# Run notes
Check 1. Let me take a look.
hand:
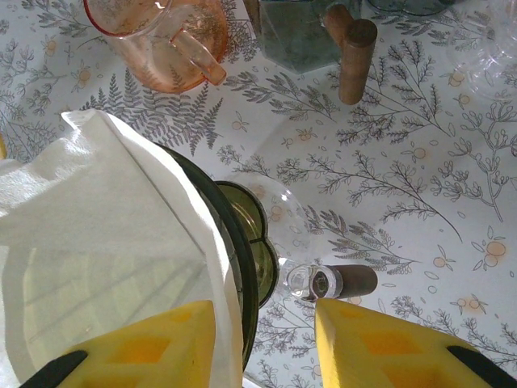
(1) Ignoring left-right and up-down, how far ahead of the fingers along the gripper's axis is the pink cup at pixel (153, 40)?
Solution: 18.7 centimeters or so.
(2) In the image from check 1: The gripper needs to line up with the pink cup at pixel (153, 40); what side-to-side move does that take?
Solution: Around 7.8 centimeters to the left.
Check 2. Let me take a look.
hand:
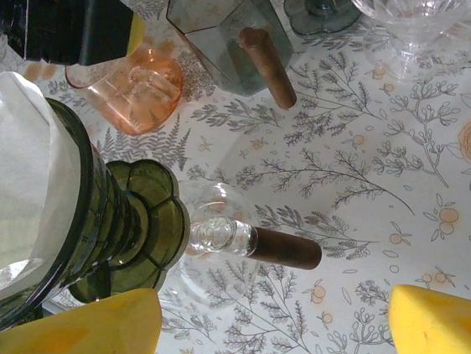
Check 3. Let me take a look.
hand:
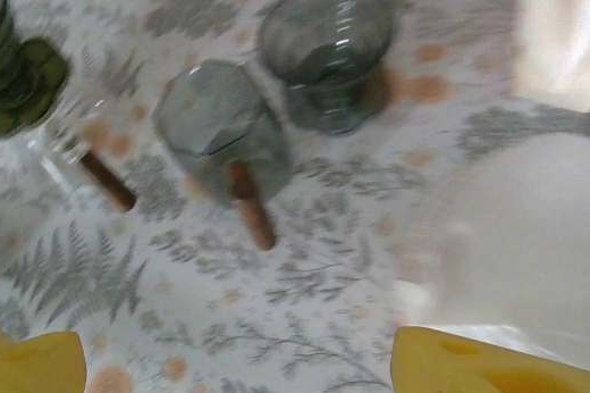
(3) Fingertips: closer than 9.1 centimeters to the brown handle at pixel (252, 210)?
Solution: no
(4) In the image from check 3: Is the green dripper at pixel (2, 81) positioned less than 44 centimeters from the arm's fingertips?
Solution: yes
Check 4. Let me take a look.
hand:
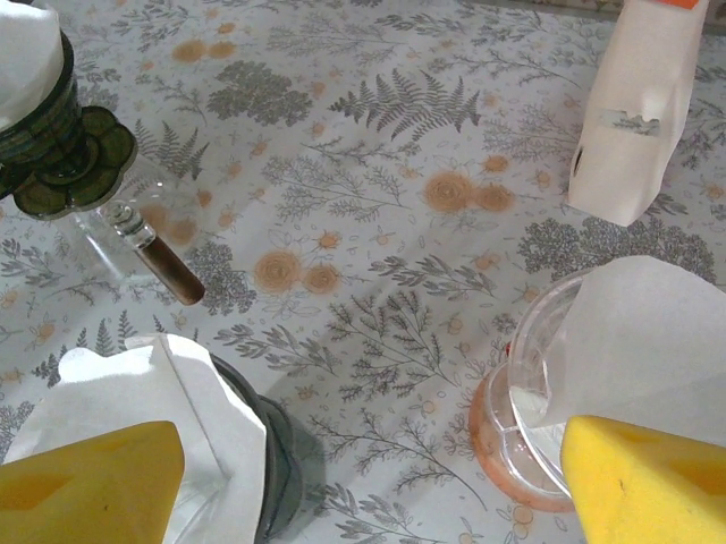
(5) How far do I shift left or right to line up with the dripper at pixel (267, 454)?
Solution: Something like 3.8 centimeters to the left.
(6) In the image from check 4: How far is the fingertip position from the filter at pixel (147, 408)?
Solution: I estimate 14.5 centimeters.
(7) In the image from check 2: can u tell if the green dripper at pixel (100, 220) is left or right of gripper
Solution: Pretty sure it's left.
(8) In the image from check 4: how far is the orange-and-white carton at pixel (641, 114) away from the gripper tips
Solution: Estimated at 32.7 centimeters.
